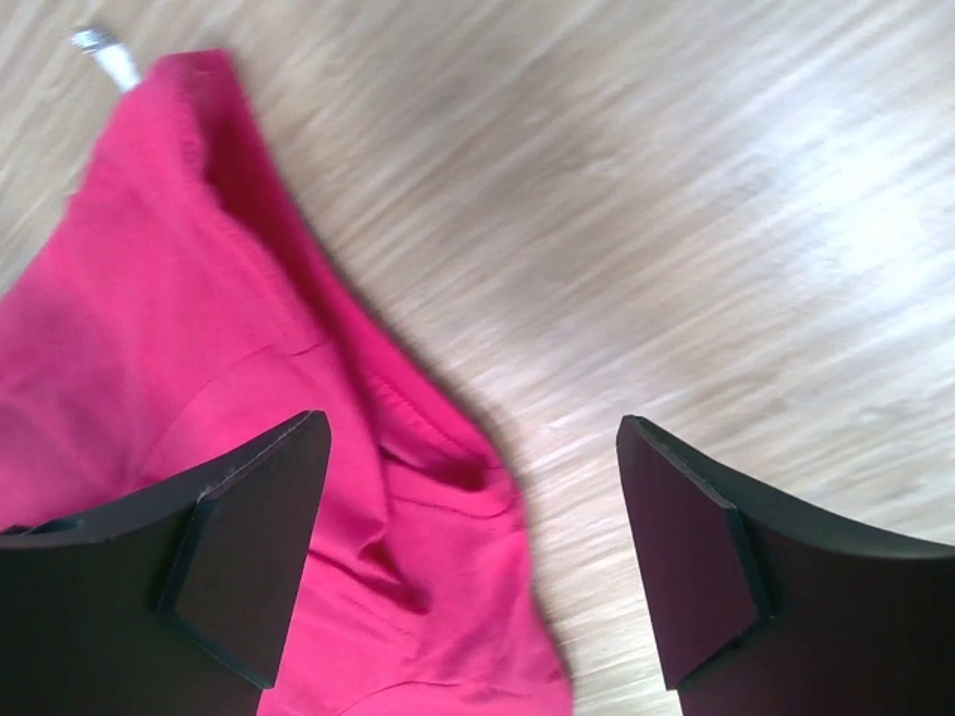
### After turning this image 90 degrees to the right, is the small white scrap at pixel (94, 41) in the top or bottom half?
top

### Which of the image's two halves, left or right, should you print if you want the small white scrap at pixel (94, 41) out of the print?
right

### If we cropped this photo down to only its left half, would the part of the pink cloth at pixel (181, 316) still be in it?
yes

